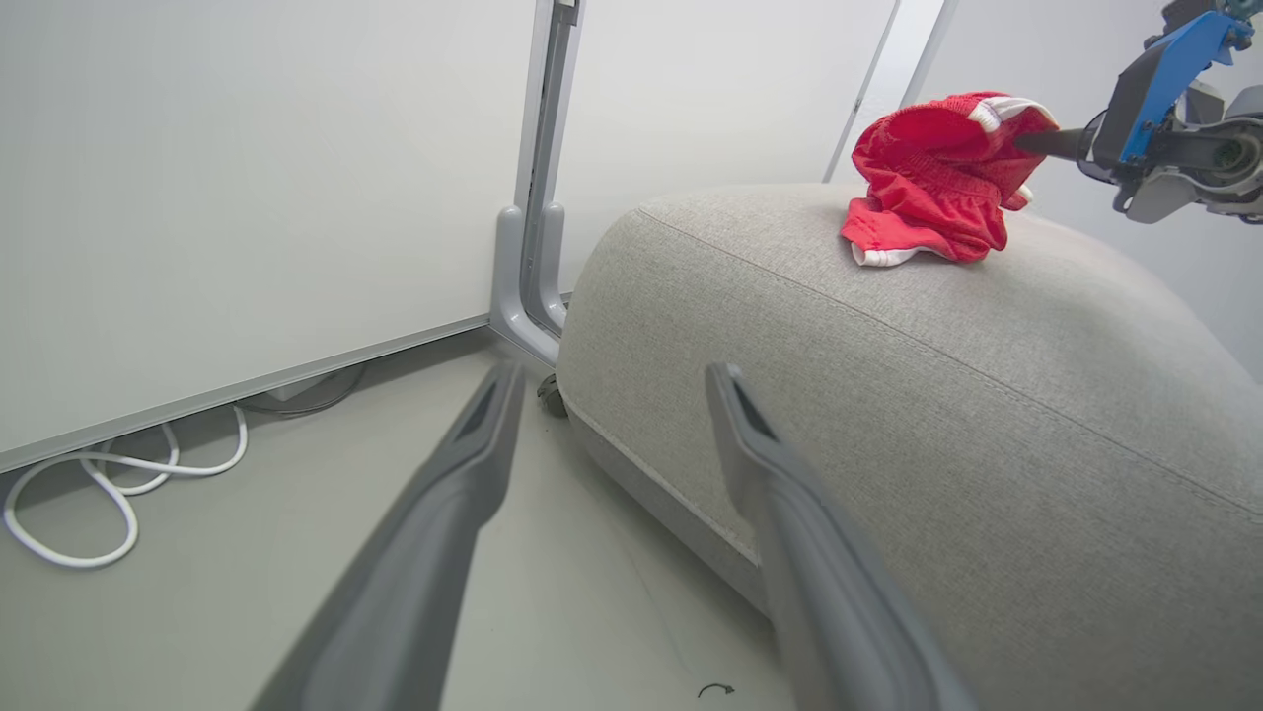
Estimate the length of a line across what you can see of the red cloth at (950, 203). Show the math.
Real size ~ 12.3 cm
Endpoints: (946, 99), (953, 260)
Apparent size = sqrt((953 - 946)**2 + (260 - 99)**2) = 161 px
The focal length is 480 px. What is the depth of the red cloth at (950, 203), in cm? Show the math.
Distance = focal length * real size / apparent size = 480 * 12.3 / 161 = 36.7 cm
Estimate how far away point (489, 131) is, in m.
0.57
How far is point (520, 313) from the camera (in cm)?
72.7
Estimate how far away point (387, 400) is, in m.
0.63
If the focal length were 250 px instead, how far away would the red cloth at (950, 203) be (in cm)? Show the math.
Distance = focal length * real size / apparent size = 250 * 12.3 / 161 = 19.1 cm
